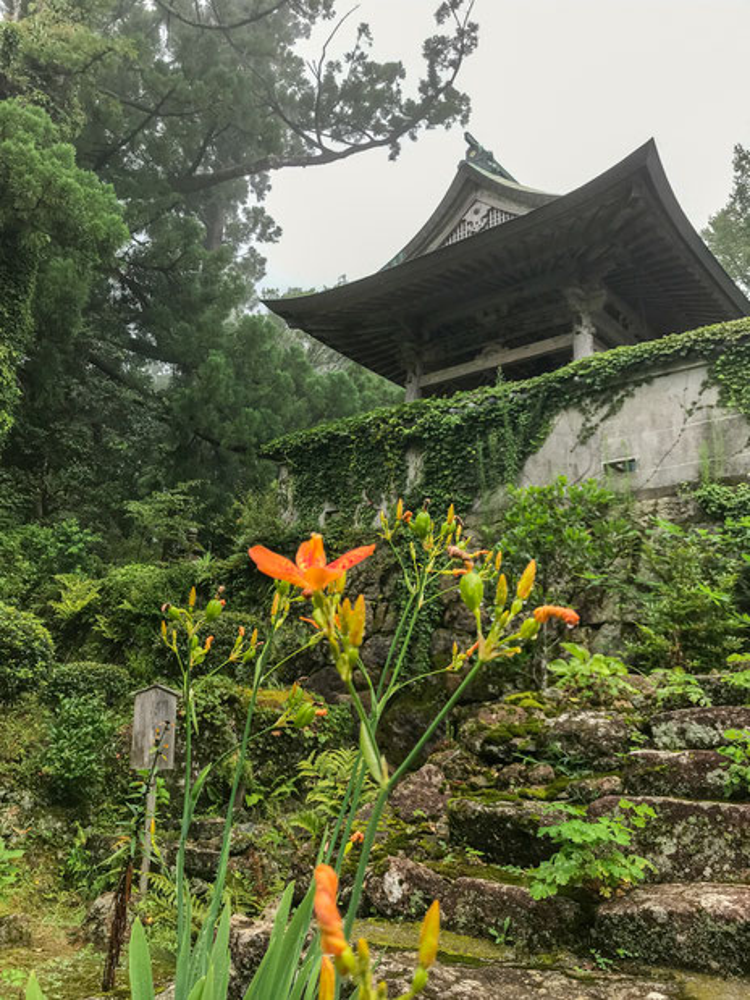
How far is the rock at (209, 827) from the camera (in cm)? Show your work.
Endpoints: (190, 829), (223, 829)
Real size ≈ 30.6 cm
Apparent size = 223 − 190 = 33 px
Focal length ≈ 670 px
Distance = focal length × real size ÷ apparent size = 670 × 30.6 ÷ 33 = 621.3 cm
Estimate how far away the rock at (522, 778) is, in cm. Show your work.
Endpoints: (496, 779), (555, 771)
Real size ≈ 37.8 cm
Apparent size = √((555 − 496)² + (779 − 771)²) = 60 px
Distance = focal length × real size ÷ apparent size = 670 × 37.8 ÷ 60 = 422.1 cm
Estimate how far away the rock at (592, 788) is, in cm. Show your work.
Endpoints: (562, 795), (621, 783)
Real size ≈ 33.9 cm
Apparent size = √((621 − 562)² + (795 − 783)²) = 60 px
Distance = focal length × real size ÷ apparent size = 670 × 33.9 ÷ 60 = 378.6 cm
